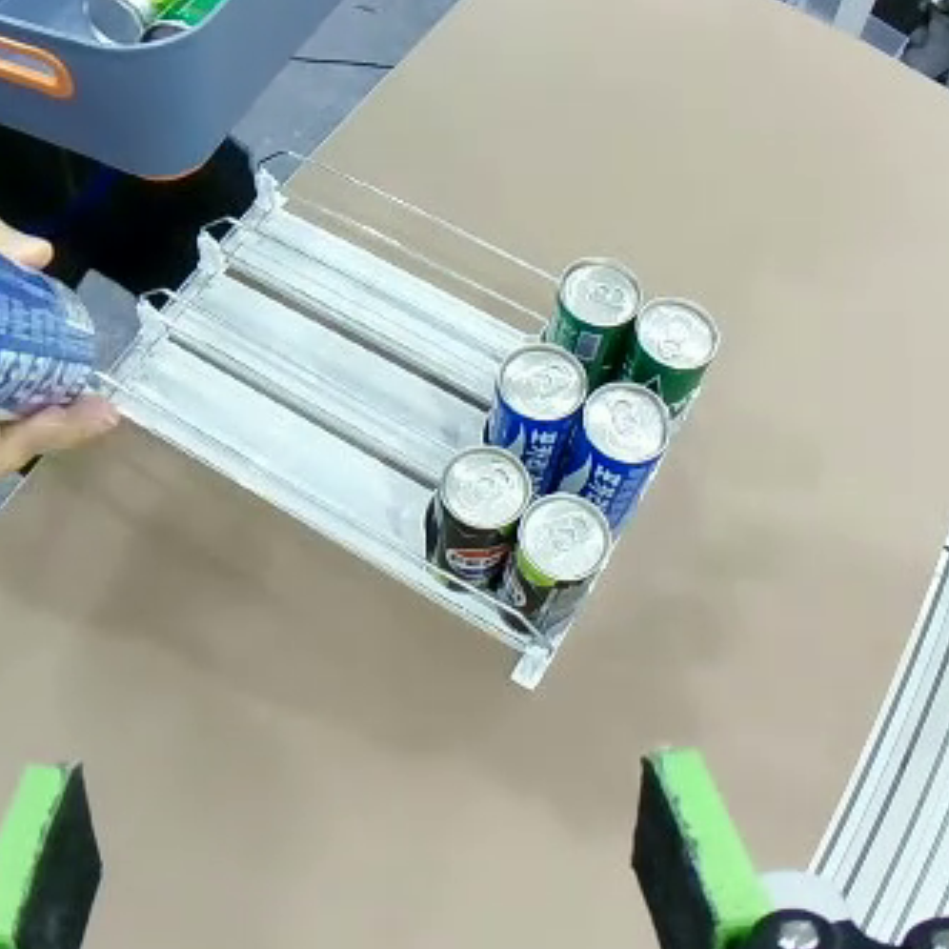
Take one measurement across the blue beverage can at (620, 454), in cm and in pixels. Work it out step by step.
True span ≈ 4.9 cm
Edges: (576, 439), (657, 467)
Span in pixels = √((657 - 576)² + (467 - 439)²) = 86 px
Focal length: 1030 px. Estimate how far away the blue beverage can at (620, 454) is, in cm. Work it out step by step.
Depth = focal length · true span / span in pixels = 1030 · 4.9 / 86 = 58.7 cm
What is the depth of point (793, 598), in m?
0.669
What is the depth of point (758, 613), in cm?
66.5
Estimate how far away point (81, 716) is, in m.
0.636
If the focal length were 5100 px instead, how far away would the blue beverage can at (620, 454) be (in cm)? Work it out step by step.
Depth = focal length · true span / span in pixels = 5100 · 4.9 / 86 = 290.6 cm
